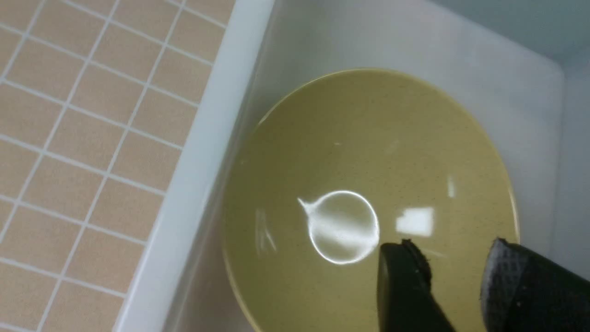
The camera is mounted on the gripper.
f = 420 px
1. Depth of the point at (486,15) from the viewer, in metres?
~0.456 metres
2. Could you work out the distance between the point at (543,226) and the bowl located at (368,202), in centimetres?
~20.8 centimetres
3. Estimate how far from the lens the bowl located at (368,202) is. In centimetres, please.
~36.4 centimetres
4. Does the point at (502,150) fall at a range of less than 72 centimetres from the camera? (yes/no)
yes
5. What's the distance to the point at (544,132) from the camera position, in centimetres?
~46.5 centimetres
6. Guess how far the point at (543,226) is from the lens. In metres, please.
~0.435 metres
